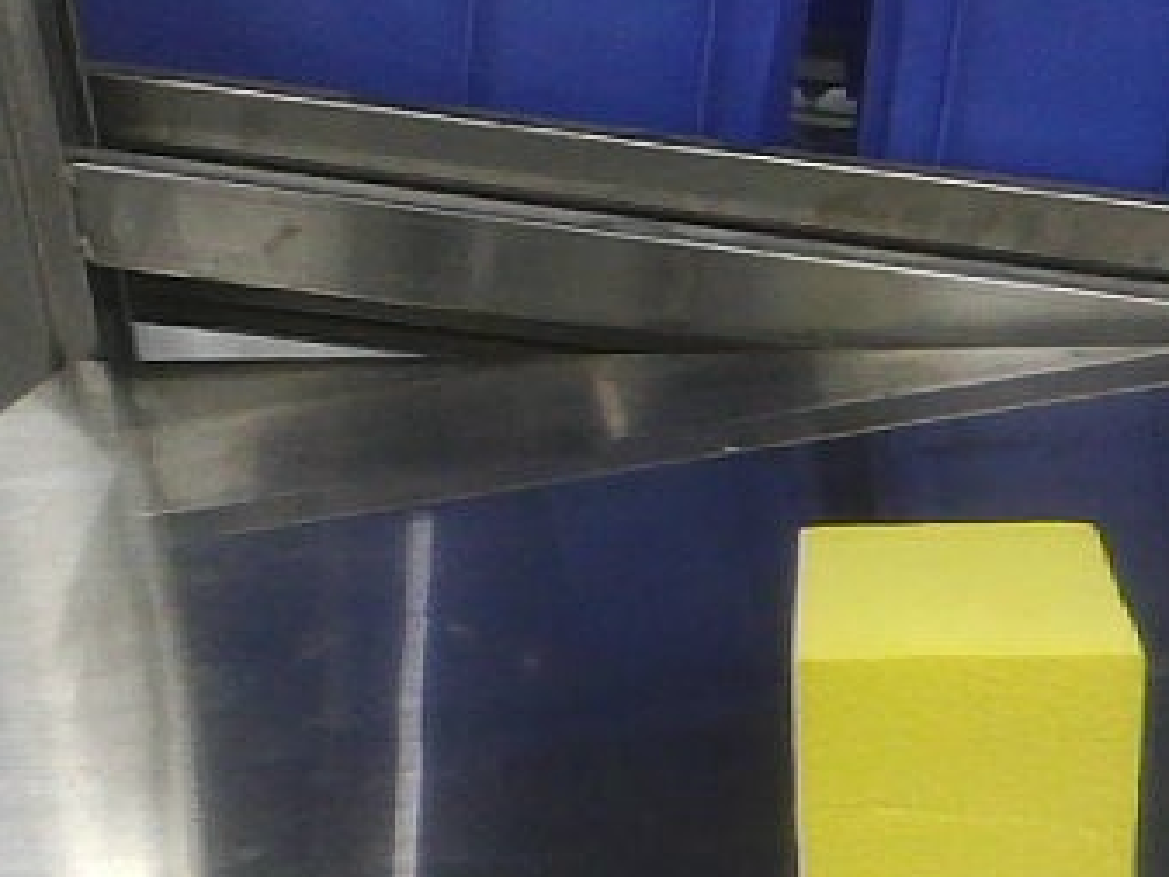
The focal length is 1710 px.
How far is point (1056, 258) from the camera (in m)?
0.70
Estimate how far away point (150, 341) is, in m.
0.71
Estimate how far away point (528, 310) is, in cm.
67.1
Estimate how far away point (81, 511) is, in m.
0.69
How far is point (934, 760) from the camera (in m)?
0.29
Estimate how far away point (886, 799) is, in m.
0.30
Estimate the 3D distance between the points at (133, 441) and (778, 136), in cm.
30.5
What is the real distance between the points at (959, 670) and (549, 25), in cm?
53.1
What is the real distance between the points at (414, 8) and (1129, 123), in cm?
30.6
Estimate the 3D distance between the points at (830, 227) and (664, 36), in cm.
11.5
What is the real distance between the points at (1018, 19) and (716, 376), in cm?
19.5
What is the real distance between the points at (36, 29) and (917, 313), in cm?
34.3
